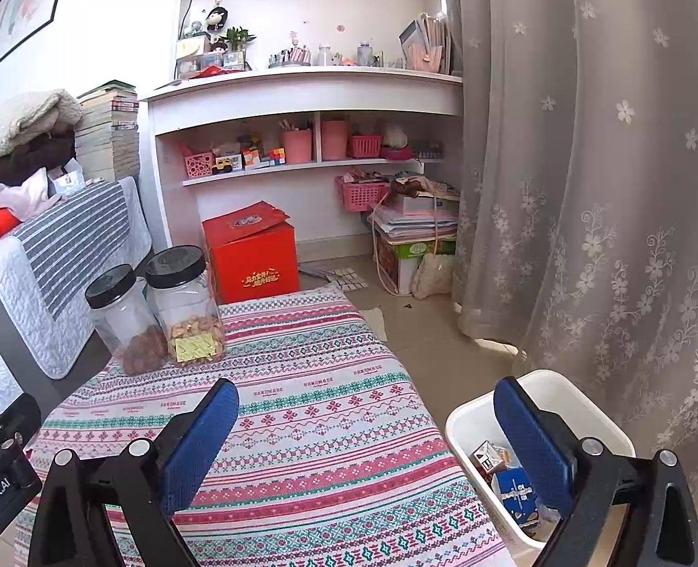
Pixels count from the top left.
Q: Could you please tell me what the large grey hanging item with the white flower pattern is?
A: A curtain.
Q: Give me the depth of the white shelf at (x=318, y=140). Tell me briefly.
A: Roughly 992 millimetres from the viewpoint.
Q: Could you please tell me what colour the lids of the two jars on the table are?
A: The lids of the two jars are black.
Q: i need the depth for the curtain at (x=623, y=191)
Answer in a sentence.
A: The depth is 356 millimetres.
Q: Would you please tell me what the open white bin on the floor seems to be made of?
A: The bin seems to be made of plastic.
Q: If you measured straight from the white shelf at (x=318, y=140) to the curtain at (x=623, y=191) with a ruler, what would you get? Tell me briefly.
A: Close to 909 millimetres.
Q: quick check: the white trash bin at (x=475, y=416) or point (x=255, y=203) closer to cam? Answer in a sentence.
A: The white trash bin at (x=475, y=416) is nearer.
